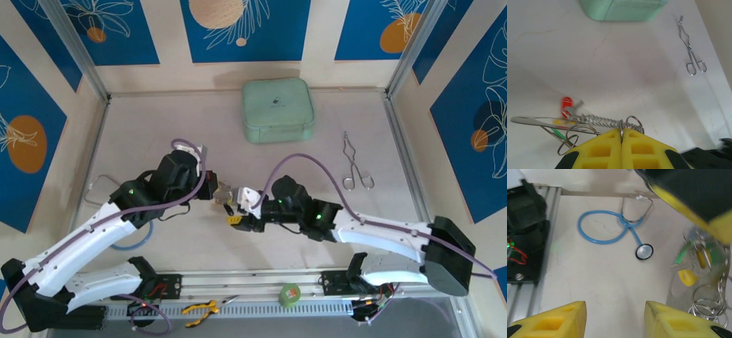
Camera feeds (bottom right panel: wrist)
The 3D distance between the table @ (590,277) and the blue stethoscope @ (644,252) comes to 14.5 centimeters.
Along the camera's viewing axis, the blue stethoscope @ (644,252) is 38.8 centimeters out.
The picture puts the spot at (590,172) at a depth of 55.3 centimeters.
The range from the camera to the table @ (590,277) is 33.5 centimeters.
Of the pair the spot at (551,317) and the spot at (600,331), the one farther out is the spot at (600,331).
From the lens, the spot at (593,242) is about 40.5 centimeters away.
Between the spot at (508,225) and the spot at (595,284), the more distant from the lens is the spot at (595,284).
